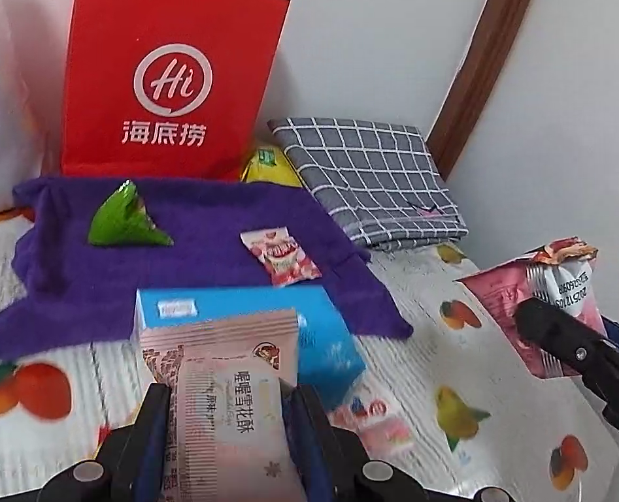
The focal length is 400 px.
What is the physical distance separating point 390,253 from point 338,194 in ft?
0.370

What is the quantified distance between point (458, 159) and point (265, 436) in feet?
2.680

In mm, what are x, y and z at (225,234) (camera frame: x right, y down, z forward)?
(-95, -19, 448)

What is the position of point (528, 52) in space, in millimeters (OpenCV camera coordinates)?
(439, -386, 625)

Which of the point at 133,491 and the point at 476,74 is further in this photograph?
the point at 476,74

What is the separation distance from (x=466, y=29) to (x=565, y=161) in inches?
12.12

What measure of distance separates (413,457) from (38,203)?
0.422m

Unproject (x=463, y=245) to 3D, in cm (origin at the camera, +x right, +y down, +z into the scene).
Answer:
(33.1, -1.7, 81.6)

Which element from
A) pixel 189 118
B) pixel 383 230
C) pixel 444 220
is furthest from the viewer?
pixel 444 220

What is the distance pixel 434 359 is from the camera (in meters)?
0.411

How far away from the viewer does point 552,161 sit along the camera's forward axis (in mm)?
629

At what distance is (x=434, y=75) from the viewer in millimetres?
710

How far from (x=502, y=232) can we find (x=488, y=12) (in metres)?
0.437

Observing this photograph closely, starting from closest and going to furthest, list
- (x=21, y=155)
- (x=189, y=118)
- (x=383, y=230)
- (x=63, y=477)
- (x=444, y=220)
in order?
(x=63, y=477), (x=21, y=155), (x=189, y=118), (x=383, y=230), (x=444, y=220)

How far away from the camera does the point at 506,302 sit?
17.6cm

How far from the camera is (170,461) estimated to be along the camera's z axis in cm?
9.3

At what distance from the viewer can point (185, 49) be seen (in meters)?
0.368

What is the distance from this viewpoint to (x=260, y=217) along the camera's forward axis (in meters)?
0.498

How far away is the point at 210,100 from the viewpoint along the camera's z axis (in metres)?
0.421

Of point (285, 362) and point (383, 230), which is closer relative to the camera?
point (285, 362)

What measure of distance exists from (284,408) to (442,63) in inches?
30.30

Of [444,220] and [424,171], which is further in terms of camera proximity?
[424,171]

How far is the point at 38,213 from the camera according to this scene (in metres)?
0.318
